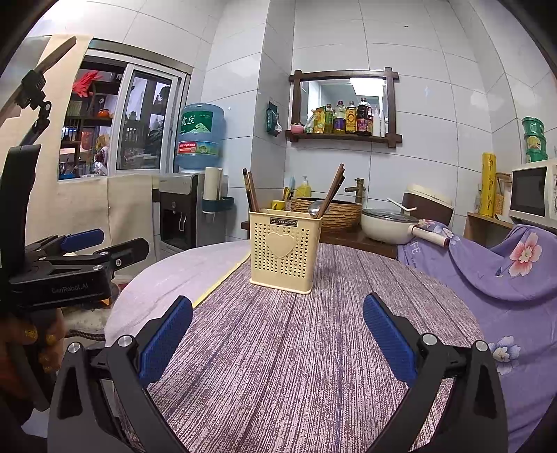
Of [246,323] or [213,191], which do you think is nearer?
[246,323]

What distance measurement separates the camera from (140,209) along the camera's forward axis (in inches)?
41.49

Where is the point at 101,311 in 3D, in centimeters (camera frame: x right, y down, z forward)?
(-45.2, 19.4, 38.0)

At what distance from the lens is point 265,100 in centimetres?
111.8

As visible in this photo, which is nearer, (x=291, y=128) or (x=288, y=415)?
(x=288, y=415)

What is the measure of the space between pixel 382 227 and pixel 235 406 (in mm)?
852

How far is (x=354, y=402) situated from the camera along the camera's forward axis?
0.168 m

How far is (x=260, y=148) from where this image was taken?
3.868 ft

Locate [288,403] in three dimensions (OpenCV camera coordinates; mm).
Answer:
(10, 176, 172)

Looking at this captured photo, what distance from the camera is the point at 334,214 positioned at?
96.2 centimetres

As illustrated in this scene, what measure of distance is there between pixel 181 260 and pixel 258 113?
955mm

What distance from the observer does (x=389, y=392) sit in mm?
173

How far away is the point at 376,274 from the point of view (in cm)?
53.2

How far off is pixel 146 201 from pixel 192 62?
1.043m

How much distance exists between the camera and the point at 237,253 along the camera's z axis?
0.637m

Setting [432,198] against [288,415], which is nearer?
[288,415]

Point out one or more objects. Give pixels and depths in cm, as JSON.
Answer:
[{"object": "purple striped cloth", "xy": [295, 348], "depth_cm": 26.5}, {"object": "metal spoon", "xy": [314, 207], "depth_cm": 44.8}, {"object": "pot", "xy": [386, 225], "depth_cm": 81.6}]

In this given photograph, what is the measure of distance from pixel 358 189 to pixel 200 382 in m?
1.221
